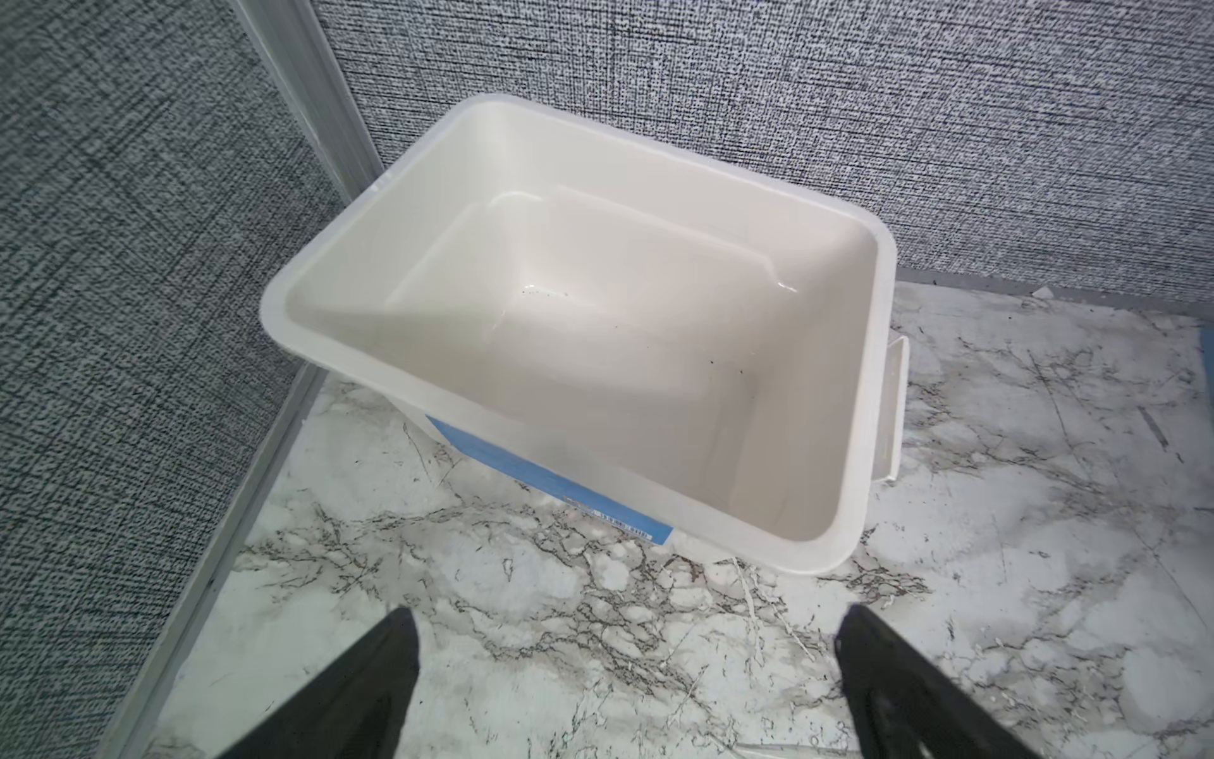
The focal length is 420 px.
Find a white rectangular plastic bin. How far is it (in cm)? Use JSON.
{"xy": [883, 262], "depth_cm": 26.6}
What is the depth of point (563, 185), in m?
0.36
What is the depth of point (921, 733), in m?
0.07
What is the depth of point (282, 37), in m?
0.38
